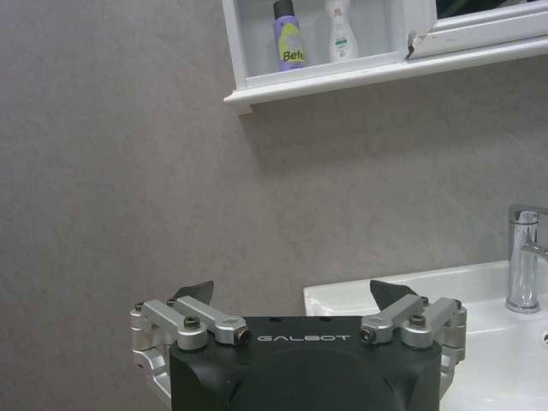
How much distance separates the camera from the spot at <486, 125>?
24.6 in
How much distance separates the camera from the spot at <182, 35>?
24.8 in
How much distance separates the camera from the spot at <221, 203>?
26.8 in
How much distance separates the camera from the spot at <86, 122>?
26.3 in
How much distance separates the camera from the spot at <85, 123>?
26.3 in
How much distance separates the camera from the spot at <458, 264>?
26.3 in
